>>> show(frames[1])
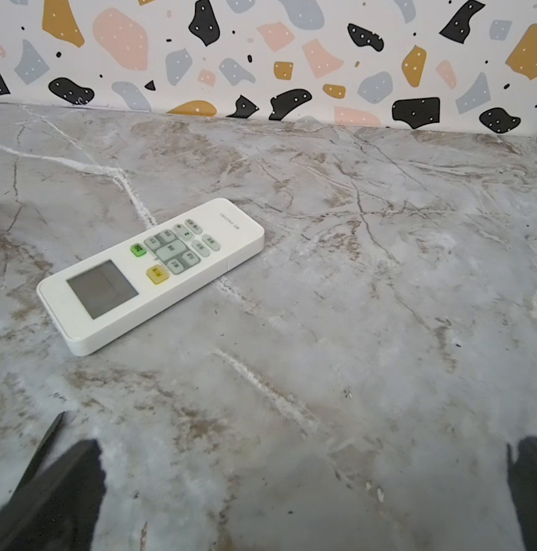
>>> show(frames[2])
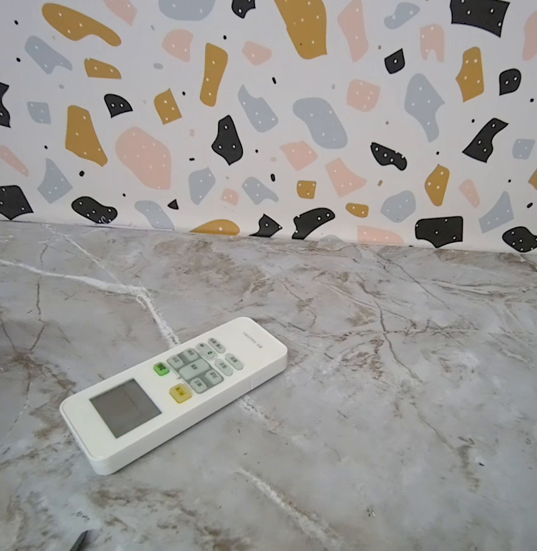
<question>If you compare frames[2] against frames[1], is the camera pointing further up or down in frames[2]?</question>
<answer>up</answer>
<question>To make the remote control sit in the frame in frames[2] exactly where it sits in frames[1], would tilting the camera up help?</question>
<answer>no</answer>
